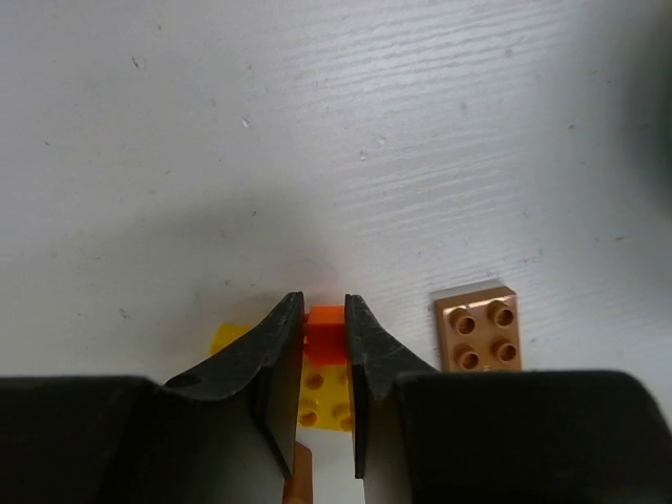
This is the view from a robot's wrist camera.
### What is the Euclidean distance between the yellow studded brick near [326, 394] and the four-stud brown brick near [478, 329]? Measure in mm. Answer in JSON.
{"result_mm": 67}

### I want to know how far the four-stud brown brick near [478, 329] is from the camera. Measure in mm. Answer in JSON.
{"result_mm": 168}

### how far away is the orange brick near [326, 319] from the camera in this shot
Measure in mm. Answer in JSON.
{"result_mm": 145}

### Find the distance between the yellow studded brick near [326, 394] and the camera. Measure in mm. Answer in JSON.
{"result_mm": 159}

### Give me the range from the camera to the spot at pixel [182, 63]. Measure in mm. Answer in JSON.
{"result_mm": 144}

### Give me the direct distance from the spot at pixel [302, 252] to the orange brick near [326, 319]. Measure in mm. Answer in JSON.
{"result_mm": 32}

